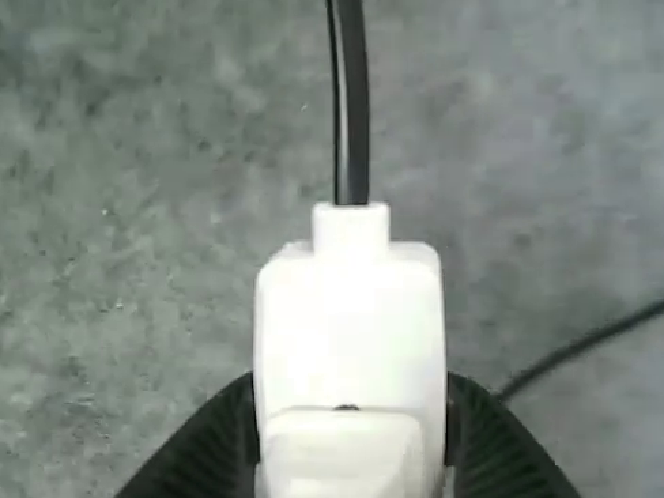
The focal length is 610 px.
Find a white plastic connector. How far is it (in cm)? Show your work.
Location: (349, 312)
Endpoints: (255, 372), (445, 372)
Apparent size = 445 − 255 = 190 px
Real size ≈ 3.4 cm
Depth = focal length × real size / apparent size = 610 × 3.4 / 190 = 10.9 cm
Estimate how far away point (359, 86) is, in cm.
11.1
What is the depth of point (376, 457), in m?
0.103
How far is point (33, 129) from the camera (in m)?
0.154
